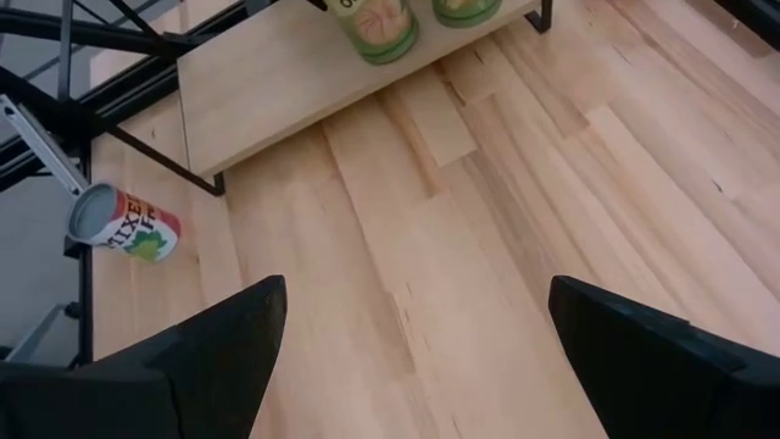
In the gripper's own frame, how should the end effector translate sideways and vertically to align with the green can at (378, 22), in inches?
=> 0.7 left, 4.0 up
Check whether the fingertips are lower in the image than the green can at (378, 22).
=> yes
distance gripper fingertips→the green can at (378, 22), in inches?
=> 13.1
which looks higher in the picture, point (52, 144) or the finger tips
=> point (52, 144)
